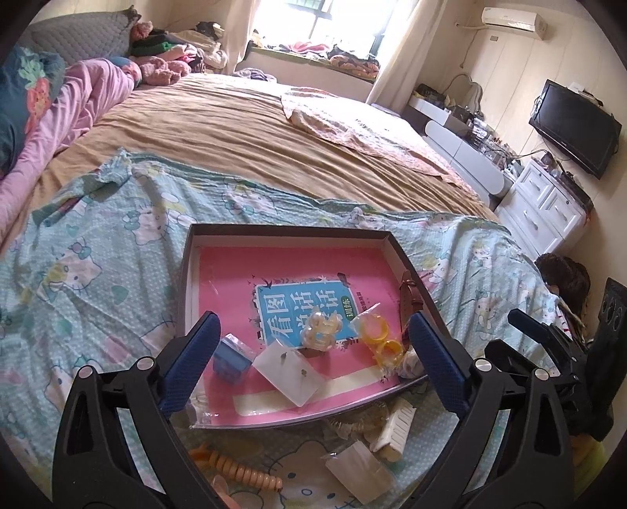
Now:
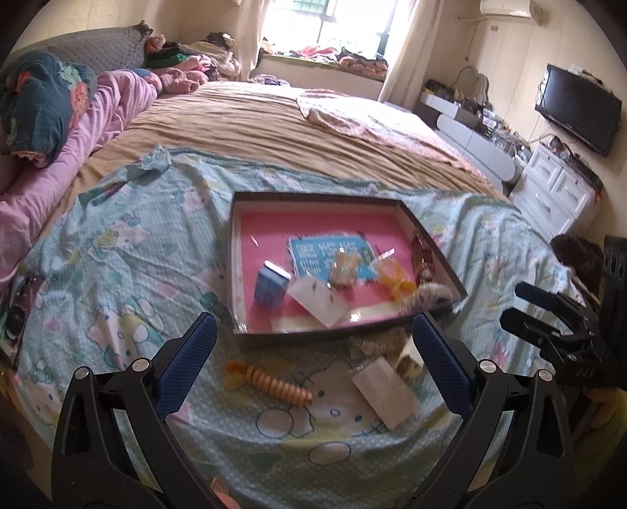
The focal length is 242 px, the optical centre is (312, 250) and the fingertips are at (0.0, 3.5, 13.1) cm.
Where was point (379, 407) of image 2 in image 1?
[353, 488]
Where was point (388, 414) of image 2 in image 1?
[362, 493]
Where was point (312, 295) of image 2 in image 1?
[281, 369]
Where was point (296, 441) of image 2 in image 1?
out of view
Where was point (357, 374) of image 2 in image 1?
[331, 459]
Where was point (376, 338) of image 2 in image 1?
[353, 417]
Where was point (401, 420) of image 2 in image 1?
[376, 497]
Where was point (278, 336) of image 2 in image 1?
[241, 427]
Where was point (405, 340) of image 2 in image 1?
[386, 418]
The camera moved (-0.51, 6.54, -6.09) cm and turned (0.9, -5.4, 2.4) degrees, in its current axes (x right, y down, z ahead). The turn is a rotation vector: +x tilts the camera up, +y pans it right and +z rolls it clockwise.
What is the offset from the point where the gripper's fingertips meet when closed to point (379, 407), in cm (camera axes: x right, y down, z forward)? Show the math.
Match in image 1: (353, 488)
Lens distortion: too large to triangulate
Depth: about 18.6 cm
Right of the camera: about 6.2 cm
Down from the camera: about 14.9 cm
From the fingertips = (right, down, depth) - fingertips = (6.2, 14.9, 18.6) - (0.0, 3.5, 13.1) = (6.2, 11.4, 5.5) cm
Between the fingers? no
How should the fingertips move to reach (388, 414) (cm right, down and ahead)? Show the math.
Match in image 1: (362, 493)
Lens distortion: too large to triangulate
Depth: about 18.2 cm
Right of the camera: about 7.1 cm
Down from the camera: about 15.6 cm
From the fingertips = (right, down, depth) - fingertips = (7.1, 15.6, 18.2) - (0.0, 3.5, 13.1) = (7.1, 12.1, 5.1) cm
Between the fingers? no
